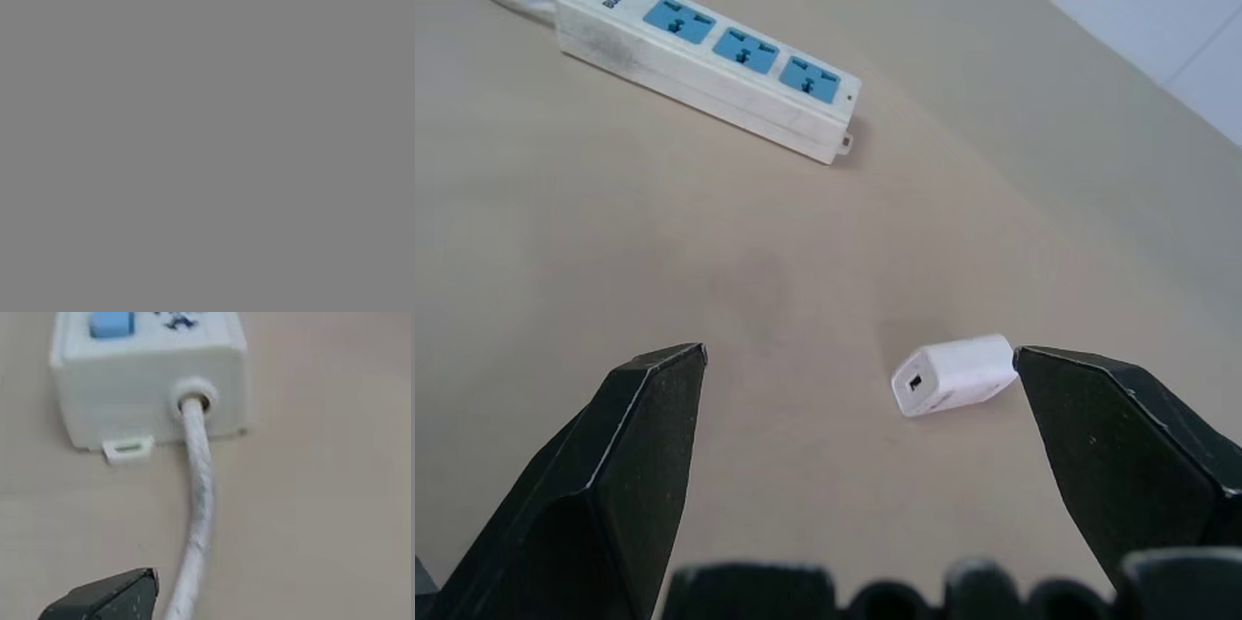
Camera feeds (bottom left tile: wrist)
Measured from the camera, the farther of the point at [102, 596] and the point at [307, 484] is the point at [307, 484].
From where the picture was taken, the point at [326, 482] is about 7.0 in away.
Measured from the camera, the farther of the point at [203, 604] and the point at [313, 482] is the point at [313, 482].
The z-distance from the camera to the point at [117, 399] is 7.3 in.
